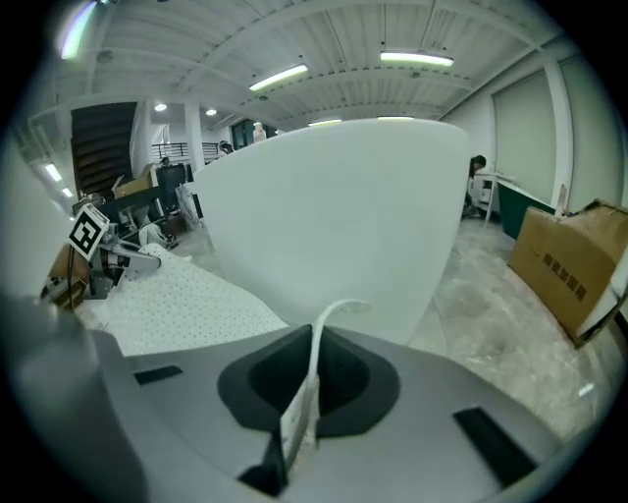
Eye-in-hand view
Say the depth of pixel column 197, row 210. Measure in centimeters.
209.5 centimeters
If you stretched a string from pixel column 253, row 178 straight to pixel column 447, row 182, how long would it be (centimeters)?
38.5 centimeters
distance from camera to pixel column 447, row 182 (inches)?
7.1 inches
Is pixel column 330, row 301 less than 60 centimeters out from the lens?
yes
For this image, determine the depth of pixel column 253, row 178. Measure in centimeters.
30.6 centimeters
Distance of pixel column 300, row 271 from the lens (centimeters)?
38.7 centimeters
